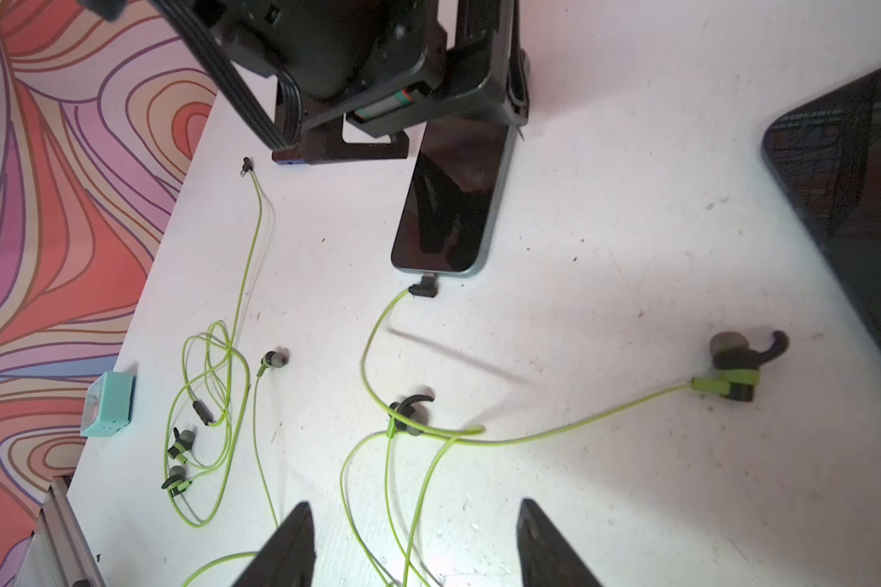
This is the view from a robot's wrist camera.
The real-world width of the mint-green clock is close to 2.2 in.
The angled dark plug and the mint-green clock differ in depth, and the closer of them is the angled dark plug.
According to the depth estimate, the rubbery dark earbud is 8.5 in from the camera.
